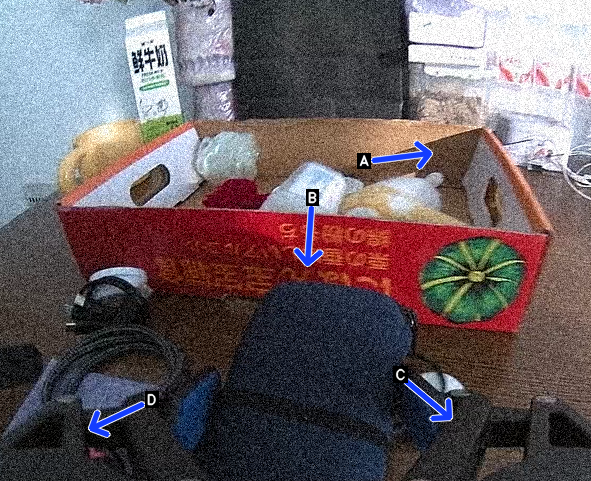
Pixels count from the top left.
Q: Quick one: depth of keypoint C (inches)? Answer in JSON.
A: {"answer_in": 3.2}
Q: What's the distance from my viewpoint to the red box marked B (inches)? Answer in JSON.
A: {"answer_in": 8.9}
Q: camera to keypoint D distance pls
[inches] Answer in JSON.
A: {"answer_in": 3.0}
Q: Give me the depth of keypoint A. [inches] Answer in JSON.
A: {"answer_in": 15.4}
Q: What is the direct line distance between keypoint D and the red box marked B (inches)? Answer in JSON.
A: {"answer_in": 6.3}
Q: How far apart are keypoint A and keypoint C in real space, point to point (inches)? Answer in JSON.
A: {"answer_in": 13.9}
